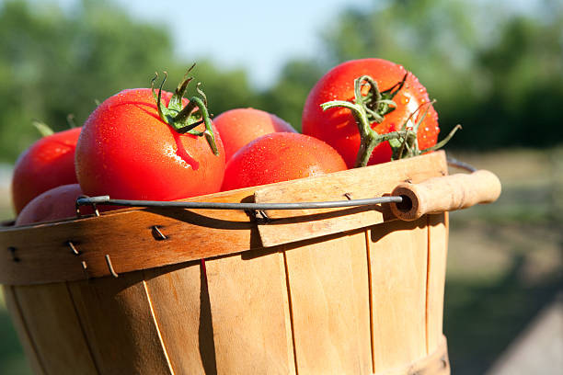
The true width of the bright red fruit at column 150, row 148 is 7 cm.
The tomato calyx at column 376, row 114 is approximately 6 cm in width.
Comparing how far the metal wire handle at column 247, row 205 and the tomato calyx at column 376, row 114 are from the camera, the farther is the tomato calyx.
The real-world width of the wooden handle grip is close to 2 cm.
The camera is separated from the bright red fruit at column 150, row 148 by 41 cm.
